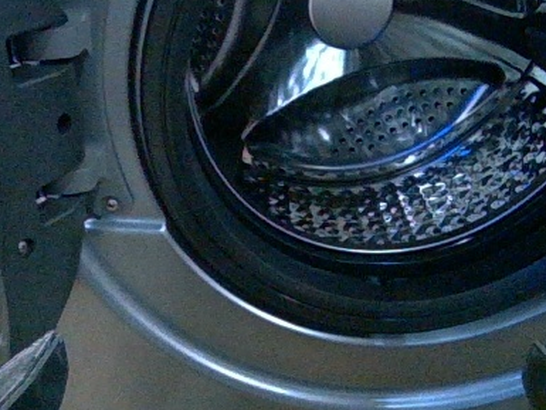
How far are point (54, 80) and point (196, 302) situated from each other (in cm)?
20.9

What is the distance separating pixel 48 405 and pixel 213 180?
37.5 centimetres

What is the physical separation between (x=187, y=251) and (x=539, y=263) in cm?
28.0

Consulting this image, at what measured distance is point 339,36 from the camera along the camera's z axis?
2.632 ft

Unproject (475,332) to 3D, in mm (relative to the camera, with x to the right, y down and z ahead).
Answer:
(168, 107, 474)

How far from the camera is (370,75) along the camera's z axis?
2.656 feet

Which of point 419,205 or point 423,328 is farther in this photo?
point 419,205

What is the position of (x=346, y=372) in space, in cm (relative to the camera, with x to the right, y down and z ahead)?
(6.5, 14.7, 49.2)

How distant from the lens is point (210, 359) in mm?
475

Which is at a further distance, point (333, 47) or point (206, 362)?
point (333, 47)

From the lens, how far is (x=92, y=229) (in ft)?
1.345

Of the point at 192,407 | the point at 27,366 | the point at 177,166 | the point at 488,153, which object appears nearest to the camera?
the point at 27,366

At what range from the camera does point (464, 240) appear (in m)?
0.521

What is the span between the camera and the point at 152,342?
1.510 ft

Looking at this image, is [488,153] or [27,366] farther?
[488,153]

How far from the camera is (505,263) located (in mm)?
480

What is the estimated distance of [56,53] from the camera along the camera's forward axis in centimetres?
32.0

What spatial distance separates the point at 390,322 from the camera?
481 mm

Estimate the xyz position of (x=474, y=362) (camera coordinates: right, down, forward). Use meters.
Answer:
(0.173, 0.136, 0.489)

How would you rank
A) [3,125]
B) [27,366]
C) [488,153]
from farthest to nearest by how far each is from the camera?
1. [488,153]
2. [3,125]
3. [27,366]

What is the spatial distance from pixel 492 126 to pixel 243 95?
32.6 cm

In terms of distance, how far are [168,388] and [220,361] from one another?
0.186ft

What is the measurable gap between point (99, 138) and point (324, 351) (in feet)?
0.834
